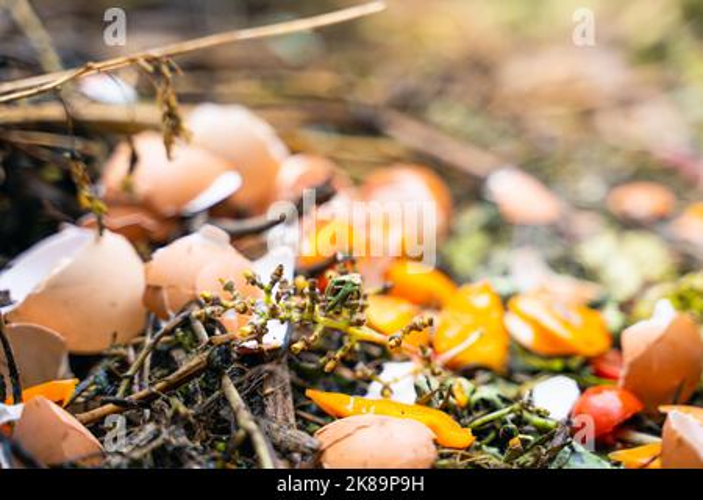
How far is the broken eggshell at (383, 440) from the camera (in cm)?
44.8
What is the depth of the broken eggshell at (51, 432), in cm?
44.6
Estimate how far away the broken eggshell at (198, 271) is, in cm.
50.8
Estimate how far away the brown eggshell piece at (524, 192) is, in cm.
66.4
